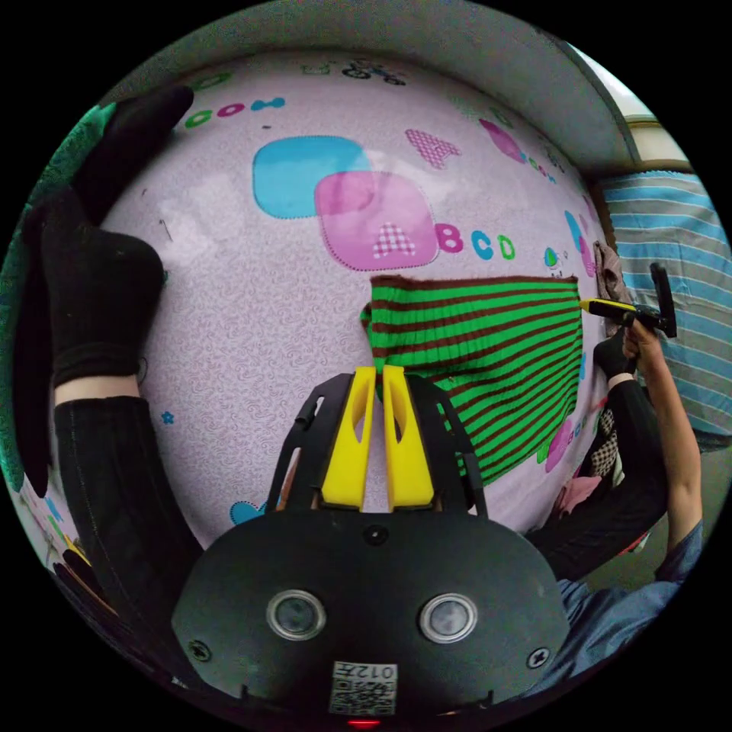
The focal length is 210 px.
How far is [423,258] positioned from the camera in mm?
181

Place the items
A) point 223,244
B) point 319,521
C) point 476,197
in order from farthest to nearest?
point 476,197
point 223,244
point 319,521

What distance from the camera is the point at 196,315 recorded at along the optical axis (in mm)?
132

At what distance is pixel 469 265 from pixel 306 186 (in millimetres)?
179

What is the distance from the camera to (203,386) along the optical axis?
5.54 inches

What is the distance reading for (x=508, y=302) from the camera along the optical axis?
0.219m

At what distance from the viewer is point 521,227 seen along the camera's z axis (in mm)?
222

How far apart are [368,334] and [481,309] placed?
12.7cm

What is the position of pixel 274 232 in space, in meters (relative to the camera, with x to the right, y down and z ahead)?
(-0.075, -0.113, 0.142)

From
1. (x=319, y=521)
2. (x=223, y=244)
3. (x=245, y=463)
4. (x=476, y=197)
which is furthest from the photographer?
(x=476, y=197)

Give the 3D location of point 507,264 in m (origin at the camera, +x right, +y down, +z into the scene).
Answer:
(0.176, -0.135, 0.217)

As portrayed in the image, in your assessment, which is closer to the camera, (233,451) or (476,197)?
(233,451)

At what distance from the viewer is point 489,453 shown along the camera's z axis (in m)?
0.229

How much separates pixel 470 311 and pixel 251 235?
211 millimetres

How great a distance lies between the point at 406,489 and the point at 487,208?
315 millimetres

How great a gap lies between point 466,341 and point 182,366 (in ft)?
0.819

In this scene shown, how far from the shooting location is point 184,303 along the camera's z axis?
128 millimetres

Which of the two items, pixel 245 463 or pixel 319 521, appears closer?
pixel 319 521

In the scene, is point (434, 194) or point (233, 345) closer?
point (233, 345)

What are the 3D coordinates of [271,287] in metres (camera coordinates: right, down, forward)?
(-0.074, -0.066, 0.148)

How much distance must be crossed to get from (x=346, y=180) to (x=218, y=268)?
0.451 ft

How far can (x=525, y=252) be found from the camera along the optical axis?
0.749ft

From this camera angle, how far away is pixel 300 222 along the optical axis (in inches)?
5.77
